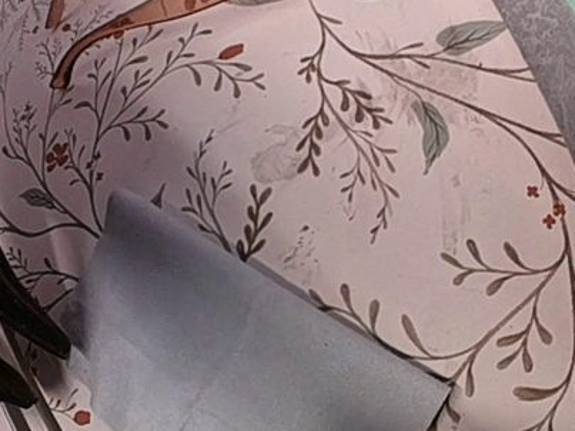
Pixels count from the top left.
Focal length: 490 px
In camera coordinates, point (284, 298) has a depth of 14.7 cm.
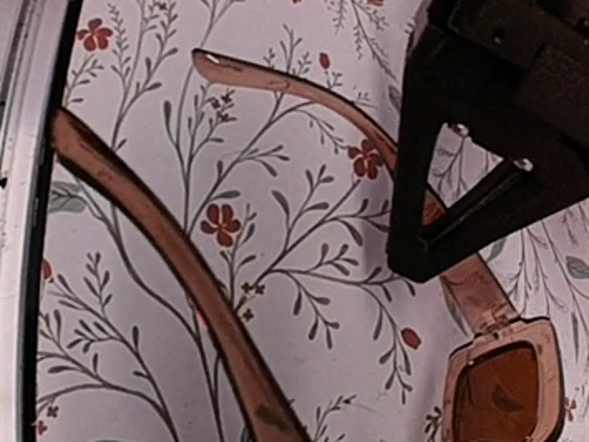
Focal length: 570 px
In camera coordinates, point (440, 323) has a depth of 24.9 cm.
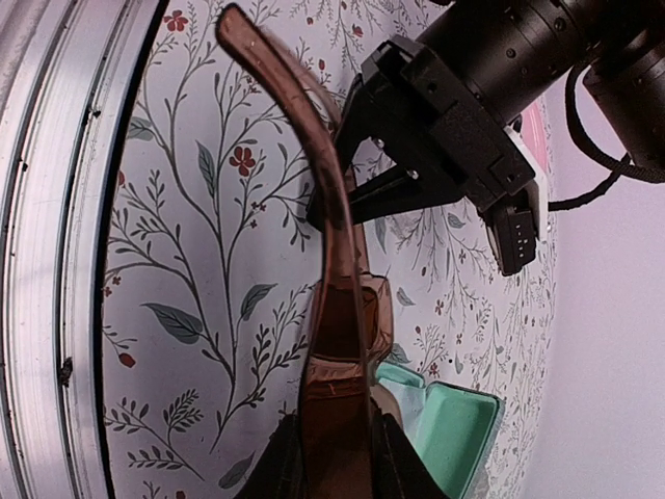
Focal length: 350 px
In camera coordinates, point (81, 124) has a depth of 13.0 cm.
